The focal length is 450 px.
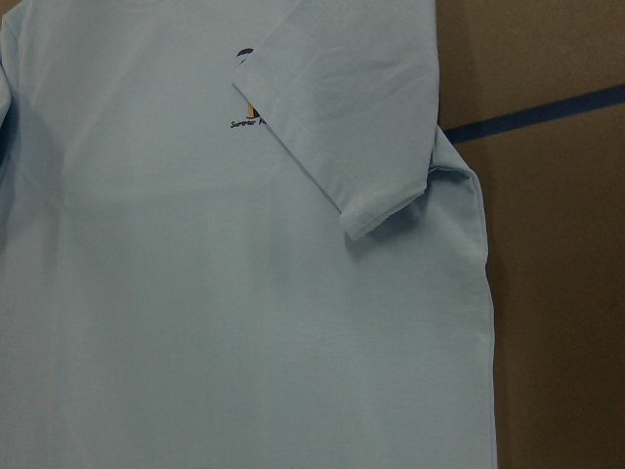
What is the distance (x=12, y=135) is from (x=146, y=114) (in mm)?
201

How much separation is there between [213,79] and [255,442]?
27.6 cm

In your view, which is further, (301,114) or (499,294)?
(301,114)

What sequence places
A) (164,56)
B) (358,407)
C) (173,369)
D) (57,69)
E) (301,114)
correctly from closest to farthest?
(358,407) < (301,114) < (173,369) < (164,56) < (57,69)

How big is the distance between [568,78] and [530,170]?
0.05 m

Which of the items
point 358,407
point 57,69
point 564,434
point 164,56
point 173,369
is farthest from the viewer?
point 57,69

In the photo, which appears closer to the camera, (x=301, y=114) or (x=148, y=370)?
(x=301, y=114)

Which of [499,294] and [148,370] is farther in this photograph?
[148,370]

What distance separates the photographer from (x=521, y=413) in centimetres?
24.1

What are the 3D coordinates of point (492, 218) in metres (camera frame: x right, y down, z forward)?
(0.102, -0.008, 0.259)

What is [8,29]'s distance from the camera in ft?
1.69

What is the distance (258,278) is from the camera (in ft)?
1.06

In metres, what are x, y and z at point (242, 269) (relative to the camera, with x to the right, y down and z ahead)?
(-0.052, 0.026, 0.331)

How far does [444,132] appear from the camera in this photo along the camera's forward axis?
0.909 feet

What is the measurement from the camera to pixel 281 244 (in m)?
0.32

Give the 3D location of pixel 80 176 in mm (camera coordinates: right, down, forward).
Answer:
(-219, -53, 425)

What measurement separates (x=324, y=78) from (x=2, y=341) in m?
0.41

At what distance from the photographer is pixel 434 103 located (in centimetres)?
26.9

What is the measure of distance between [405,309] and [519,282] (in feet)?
0.21

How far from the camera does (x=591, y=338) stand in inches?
9.10

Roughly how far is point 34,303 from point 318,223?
31.0cm

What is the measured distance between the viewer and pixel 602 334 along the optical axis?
22.9cm

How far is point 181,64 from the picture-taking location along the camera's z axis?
15.10 inches
